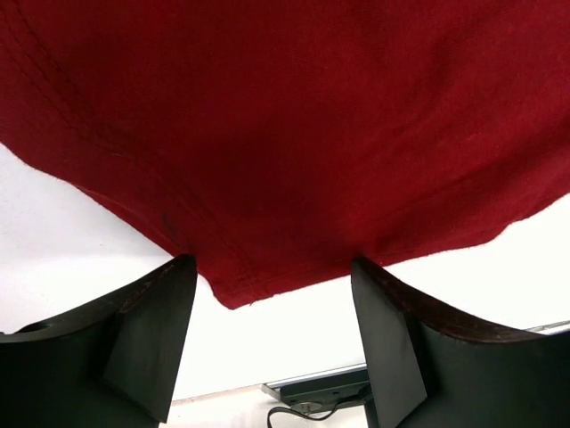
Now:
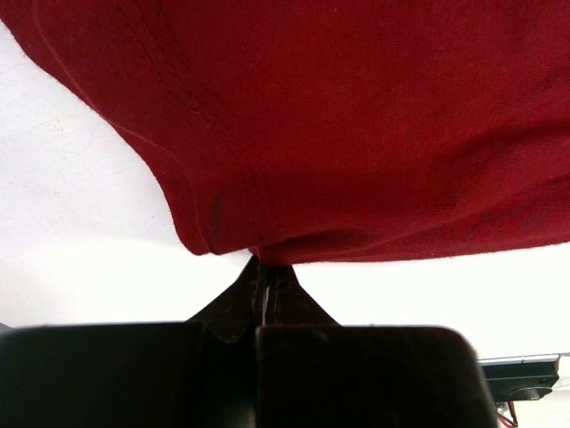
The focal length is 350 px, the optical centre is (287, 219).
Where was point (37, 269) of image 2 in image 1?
[3, 306]
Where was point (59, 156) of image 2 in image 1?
[3, 199]
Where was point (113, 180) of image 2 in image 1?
[59, 215]
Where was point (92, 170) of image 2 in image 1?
[37, 208]
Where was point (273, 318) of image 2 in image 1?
on the gripper
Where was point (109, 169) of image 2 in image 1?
[53, 206]
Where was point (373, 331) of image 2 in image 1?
on the gripper
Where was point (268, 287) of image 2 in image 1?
on the gripper
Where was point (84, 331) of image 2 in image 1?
on the gripper
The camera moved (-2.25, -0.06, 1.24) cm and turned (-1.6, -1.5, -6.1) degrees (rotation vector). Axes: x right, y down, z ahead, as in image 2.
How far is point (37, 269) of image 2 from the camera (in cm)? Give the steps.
In image 1: (3, 306)
Lens distortion: small
Without the rotation = (3, 306) rotated by (1.6, 1.5, 6.1) degrees = (12, 265)
Disparity in x = 12 - 37 = -25 px
Pixels from centre = 12 - 287 = -275 px
Depth = (focal length * move right - pixels from centre * move ahead) / disparity = (350 * (-2.25) - (-275) * 1.24) / (-25) = (-787.5 - (-341)) / (-25) = -446.5 / (-25) = 17.9 cm
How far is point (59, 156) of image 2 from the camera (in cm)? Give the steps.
In image 1: (3, 199)
Lens distortion: small
Without the rotation = (3, 199) rotated by (1.6, 1.5, 6.1) degrees = (21, 161)
Disparity in x = 21 - 59 = -38 px
Pixels from centre = 21 - 287 = -266 px
Depth = (focal length * move right - pixels from centre * move ahead) / disparity = (350 * (-2.25) - (-266) * 1.24) / (-38) = (-787.5 - (-329.84)) / (-38) = -457.66 / (-38) = 12.0 cm
